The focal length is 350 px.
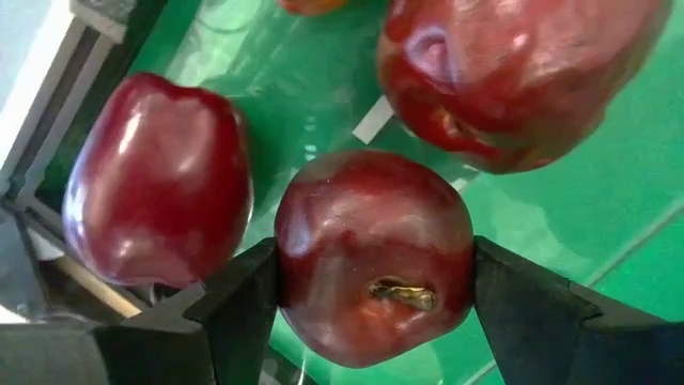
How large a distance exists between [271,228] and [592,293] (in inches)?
5.69

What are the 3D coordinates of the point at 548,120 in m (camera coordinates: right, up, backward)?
(0.046, 0.017, -0.078)

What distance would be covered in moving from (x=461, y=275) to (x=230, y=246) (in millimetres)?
87

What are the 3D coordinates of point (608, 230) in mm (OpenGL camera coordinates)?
(128, -17, -165)

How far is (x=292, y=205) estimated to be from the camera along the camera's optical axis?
9.4 cm

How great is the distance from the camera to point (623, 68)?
0.246ft

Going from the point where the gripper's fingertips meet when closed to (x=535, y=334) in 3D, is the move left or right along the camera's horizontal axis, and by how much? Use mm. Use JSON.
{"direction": "right", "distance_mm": 30}

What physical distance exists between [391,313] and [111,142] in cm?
10.0

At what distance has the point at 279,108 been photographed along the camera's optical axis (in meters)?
0.163

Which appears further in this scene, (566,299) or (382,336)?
(382,336)

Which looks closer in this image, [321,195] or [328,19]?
[321,195]

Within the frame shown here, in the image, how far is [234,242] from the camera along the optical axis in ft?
0.445

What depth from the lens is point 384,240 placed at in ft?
0.279

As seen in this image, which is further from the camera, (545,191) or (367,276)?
(545,191)

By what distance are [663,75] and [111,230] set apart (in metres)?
0.219

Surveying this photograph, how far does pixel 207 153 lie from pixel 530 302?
103mm

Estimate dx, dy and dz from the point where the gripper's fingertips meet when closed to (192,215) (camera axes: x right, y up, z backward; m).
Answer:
(-0.062, 0.012, -0.009)

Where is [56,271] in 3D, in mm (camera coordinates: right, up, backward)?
(-160, -42, -190)

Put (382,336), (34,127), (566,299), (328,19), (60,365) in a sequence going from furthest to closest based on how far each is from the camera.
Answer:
(34,127)
(328,19)
(382,336)
(566,299)
(60,365)

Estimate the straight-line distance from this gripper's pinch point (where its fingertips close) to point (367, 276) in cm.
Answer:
2.4

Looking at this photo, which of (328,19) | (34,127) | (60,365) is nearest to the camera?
(60,365)

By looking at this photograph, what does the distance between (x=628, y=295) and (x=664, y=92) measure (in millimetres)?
100

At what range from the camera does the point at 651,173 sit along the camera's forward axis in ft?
0.509

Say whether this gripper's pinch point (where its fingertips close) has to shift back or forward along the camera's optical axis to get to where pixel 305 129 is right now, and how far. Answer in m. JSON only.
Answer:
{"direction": "forward", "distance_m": 0.055}

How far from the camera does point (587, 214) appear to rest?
0.164 m

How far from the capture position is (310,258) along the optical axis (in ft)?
0.286

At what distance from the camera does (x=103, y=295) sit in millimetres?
192
